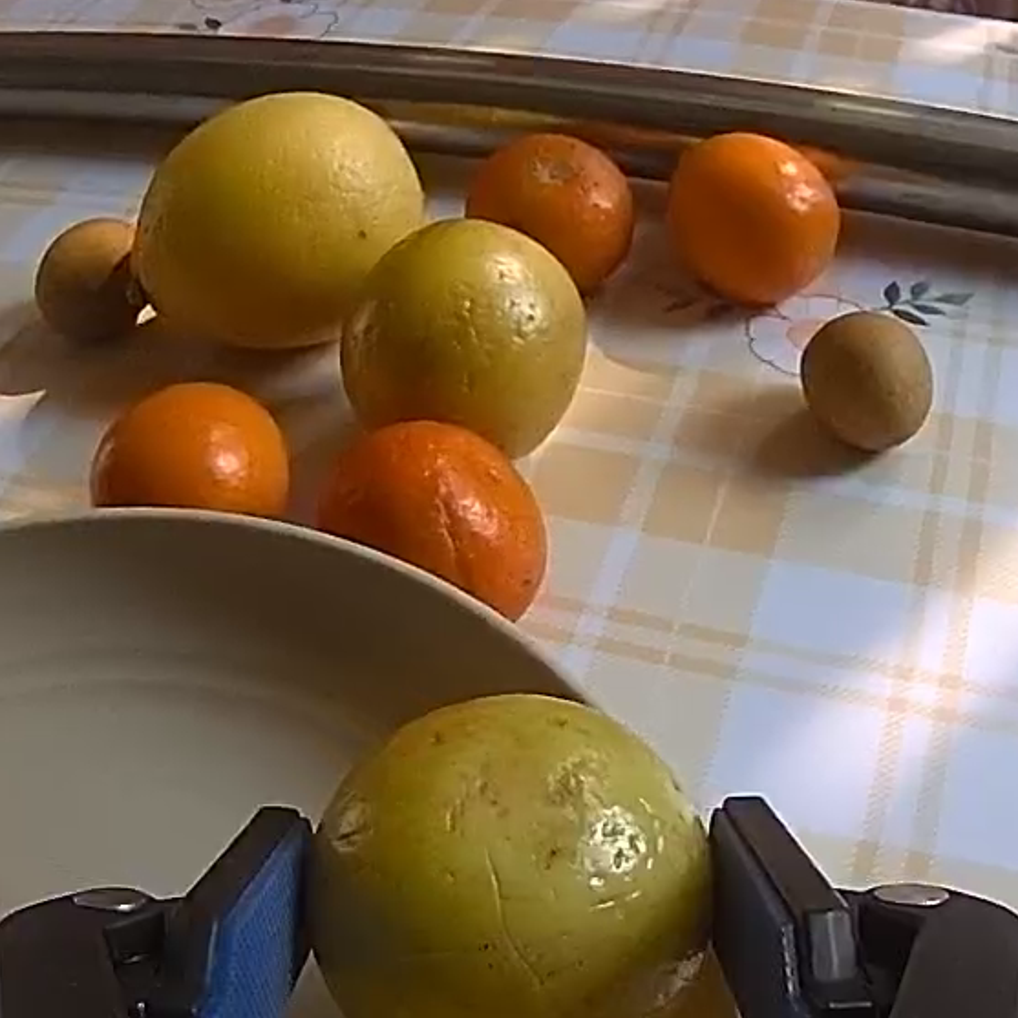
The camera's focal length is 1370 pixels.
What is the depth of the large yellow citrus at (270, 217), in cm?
28.1
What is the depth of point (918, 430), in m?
0.265
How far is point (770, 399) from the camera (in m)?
0.275
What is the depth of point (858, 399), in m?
0.251
